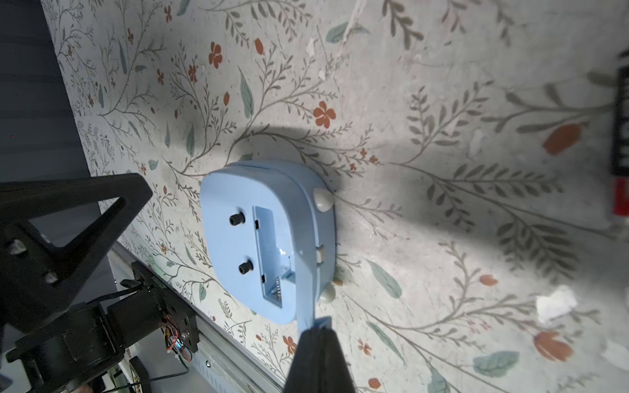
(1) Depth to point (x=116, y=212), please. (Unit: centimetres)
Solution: About 16.2 centimetres
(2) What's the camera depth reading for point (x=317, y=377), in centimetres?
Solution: About 7.0 centimetres
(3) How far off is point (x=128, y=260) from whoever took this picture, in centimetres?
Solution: About 50.3 centimetres
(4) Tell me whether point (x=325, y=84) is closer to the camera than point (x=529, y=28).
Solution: No
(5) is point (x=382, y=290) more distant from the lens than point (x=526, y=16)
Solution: Yes
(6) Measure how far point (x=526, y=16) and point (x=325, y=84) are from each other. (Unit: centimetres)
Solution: About 8.7 centimetres
